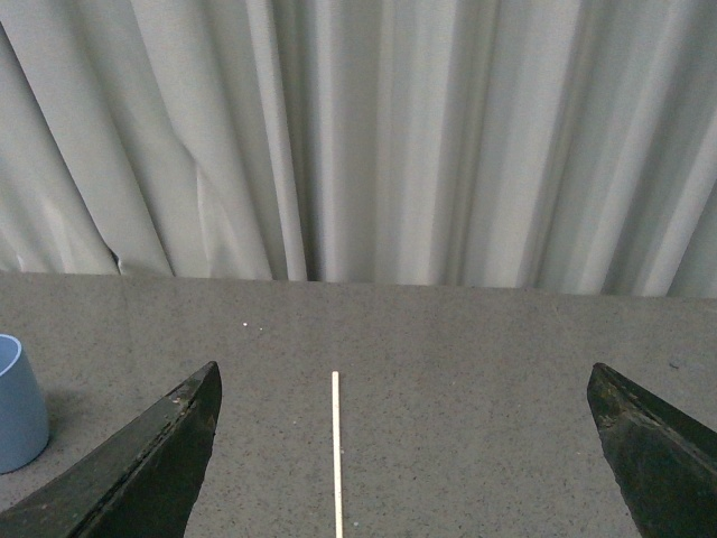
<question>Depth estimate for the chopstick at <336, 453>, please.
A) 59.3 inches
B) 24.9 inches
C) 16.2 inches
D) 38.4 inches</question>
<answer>C) 16.2 inches</answer>
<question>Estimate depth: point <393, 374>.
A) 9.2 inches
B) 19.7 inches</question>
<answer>B) 19.7 inches</answer>
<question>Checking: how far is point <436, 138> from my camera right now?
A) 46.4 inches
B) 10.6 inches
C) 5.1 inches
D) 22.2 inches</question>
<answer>D) 22.2 inches</answer>
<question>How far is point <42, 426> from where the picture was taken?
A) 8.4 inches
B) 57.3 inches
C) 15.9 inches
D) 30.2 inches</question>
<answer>C) 15.9 inches</answer>
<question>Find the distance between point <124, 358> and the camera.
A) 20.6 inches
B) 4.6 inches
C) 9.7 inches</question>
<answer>A) 20.6 inches</answer>
